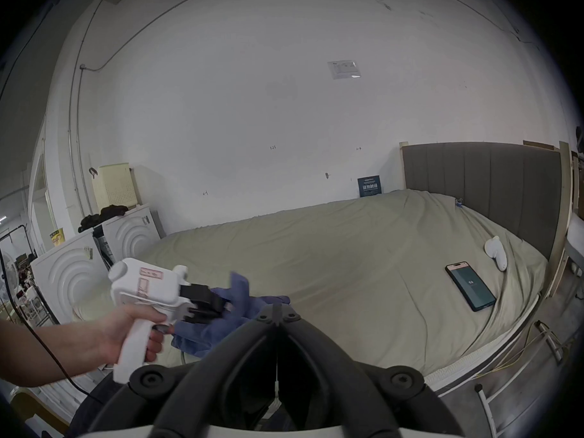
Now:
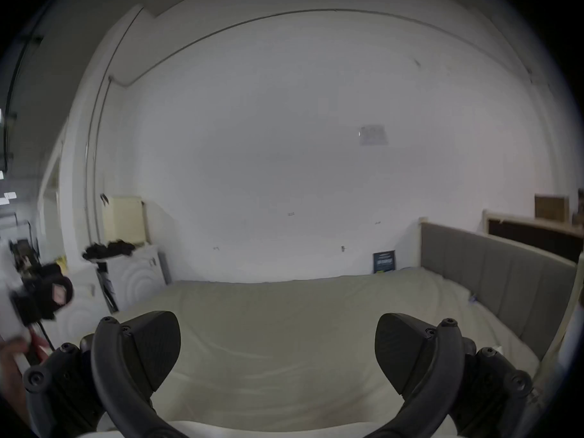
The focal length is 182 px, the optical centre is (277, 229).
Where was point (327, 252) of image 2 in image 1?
[312, 180]
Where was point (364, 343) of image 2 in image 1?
[352, 240]
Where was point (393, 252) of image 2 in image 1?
[377, 177]
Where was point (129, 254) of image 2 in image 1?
[123, 215]
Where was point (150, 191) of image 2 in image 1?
[136, 155]
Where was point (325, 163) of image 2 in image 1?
[300, 97]
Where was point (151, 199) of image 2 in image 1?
[138, 163]
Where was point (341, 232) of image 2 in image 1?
[323, 160]
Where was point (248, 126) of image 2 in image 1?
[223, 75]
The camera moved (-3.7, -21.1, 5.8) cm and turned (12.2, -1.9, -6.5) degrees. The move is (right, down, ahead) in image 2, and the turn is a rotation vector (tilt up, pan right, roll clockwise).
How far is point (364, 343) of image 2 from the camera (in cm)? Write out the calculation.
Same point in image 1: (352, 240)
Lens distortion: too large to triangulate
Estimated depth ≈ 51.9 cm
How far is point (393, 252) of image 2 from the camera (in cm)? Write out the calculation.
Same point in image 1: (377, 177)
Lens distortion: too large to triangulate
Estimated depth ≈ 116.0 cm
